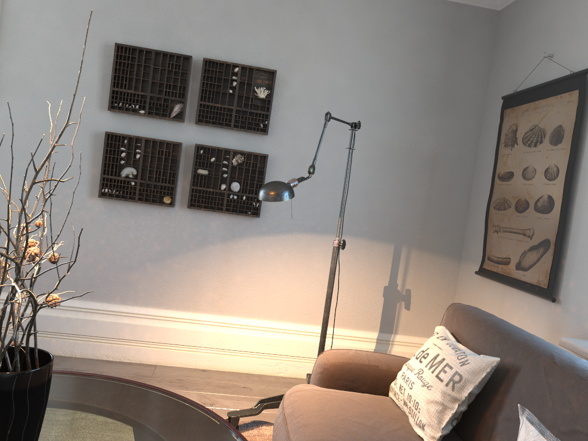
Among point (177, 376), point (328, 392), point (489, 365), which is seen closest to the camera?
point (489, 365)

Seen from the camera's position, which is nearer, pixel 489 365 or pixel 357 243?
pixel 489 365

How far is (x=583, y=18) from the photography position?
102 inches

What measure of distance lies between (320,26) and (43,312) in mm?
2550

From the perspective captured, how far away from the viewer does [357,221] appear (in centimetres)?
344

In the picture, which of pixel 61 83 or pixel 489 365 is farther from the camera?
pixel 61 83

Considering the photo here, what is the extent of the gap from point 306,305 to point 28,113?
84.4 inches

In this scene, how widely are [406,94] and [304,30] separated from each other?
2.63 ft

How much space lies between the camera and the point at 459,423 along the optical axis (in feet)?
6.35

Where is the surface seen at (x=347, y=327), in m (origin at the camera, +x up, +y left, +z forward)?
(-0.75, -0.36, 3.48)

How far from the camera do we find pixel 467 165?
351cm

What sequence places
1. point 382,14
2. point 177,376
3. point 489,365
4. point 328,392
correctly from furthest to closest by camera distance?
point 382,14 → point 177,376 → point 328,392 → point 489,365

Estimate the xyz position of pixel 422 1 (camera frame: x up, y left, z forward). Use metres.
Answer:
(1.44, -0.86, 3.41)

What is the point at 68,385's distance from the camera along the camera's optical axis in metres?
1.68

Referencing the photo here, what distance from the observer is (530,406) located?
1587 millimetres

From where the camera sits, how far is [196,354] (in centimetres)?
333

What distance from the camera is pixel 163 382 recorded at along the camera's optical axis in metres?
3.03

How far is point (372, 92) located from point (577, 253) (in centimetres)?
164

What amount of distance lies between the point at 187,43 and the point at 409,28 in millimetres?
1467

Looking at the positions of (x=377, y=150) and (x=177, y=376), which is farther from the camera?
(x=377, y=150)

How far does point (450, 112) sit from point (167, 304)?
2.29m

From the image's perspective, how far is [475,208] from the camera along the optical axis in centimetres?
344

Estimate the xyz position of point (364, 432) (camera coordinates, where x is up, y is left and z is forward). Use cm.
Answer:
(-74, -24, 174)
